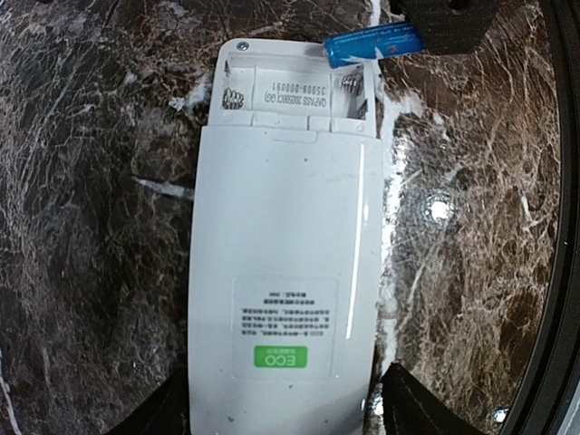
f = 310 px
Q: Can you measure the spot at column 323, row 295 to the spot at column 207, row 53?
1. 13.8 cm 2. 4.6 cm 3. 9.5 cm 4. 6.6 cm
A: 3. 9.5 cm
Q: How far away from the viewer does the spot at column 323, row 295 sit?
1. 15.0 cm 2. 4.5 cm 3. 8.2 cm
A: 3. 8.2 cm
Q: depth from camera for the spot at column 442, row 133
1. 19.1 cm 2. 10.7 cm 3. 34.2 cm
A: 2. 10.7 cm
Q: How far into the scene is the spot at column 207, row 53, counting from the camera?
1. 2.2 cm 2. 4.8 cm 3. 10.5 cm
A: 3. 10.5 cm
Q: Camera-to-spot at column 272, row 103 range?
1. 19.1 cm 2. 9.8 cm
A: 2. 9.8 cm
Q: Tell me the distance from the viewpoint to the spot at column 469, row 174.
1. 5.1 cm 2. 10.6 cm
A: 2. 10.6 cm
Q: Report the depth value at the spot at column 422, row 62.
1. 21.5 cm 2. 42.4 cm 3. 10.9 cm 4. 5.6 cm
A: 3. 10.9 cm
